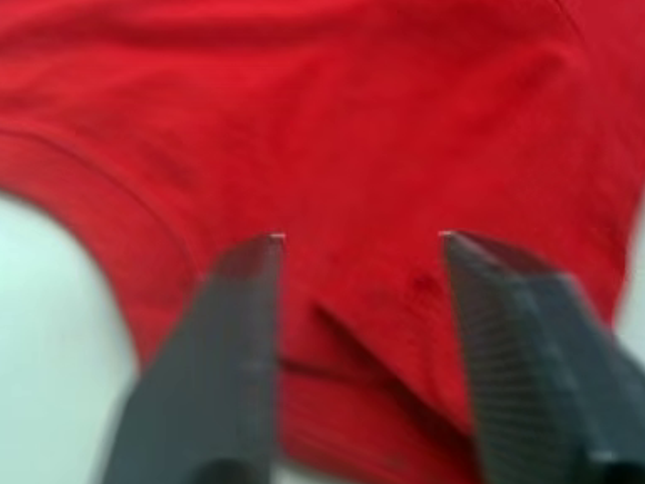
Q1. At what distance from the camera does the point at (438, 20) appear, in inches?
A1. About 8.6 in.

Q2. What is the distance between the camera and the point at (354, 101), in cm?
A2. About 20.6 cm.

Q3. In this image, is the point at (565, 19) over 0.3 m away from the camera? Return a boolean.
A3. False

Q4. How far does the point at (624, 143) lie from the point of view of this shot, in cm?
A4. About 19.4 cm.

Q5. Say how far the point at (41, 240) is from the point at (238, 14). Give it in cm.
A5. About 9.9 cm.

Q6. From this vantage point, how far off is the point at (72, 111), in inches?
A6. About 8.4 in.

